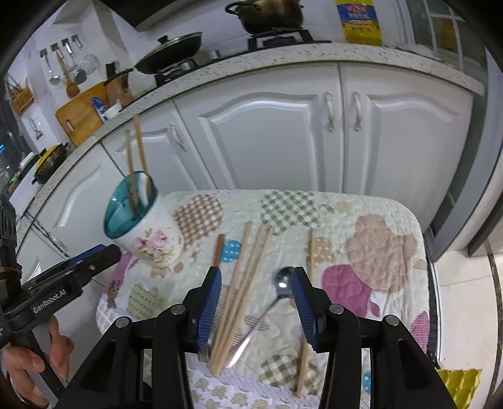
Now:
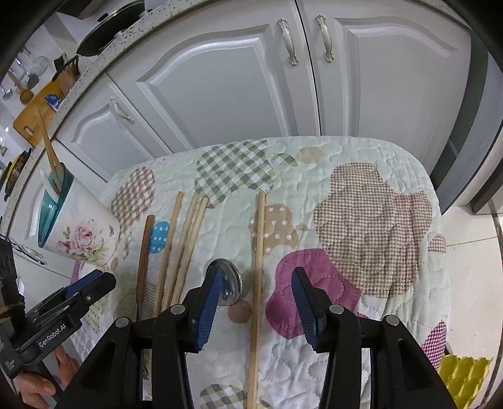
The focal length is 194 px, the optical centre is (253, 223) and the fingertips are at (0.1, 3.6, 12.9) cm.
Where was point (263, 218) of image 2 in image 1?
[314, 244]
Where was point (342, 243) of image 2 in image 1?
[361, 262]
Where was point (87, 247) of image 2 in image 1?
[159, 249]
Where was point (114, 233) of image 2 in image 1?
[181, 243]
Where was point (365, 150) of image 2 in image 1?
[377, 206]
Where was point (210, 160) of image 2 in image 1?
[271, 201]
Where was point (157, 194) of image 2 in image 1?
[225, 219]
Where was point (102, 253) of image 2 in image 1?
[168, 257]
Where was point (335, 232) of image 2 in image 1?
[357, 255]
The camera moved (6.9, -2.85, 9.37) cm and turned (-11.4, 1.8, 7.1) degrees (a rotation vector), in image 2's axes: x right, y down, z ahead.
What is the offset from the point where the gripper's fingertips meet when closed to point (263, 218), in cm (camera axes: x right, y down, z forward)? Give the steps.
Match in image 1: (314, 244)
Lens distortion: too large to triangulate
Depth ≈ 18.0 cm
Right of the camera = (x - centre x) * depth / focal length = (263 - 253) * 18.0 / 194 = 0.9 cm
Down from the camera = (y - centre y) * depth / focal length = (218 - 223) * 18.0 / 194 = -0.5 cm
From the fingertips = (right, down, depth) - fingertips = (0.9, -0.5, 18.0) - (0.1, 3.6, 12.9) = (0.8, -4.1, 5.1) cm
Is that point where the fingertips would close? no
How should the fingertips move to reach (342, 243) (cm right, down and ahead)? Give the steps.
Match in image 1: (361, 262)
Lens distortion: too large to triangulate
Depth ≈ 14.7 cm
Right of the camera ≈ 7.3 cm
Down from the camera ≈ 1.6 cm
From the fingertips = (right, down, depth) - fingertips = (7.3, 1.6, 14.7) - (0.1, 3.6, 12.9) = (7.2, -2.0, 1.8) cm
Is that point where the fingertips would close? no
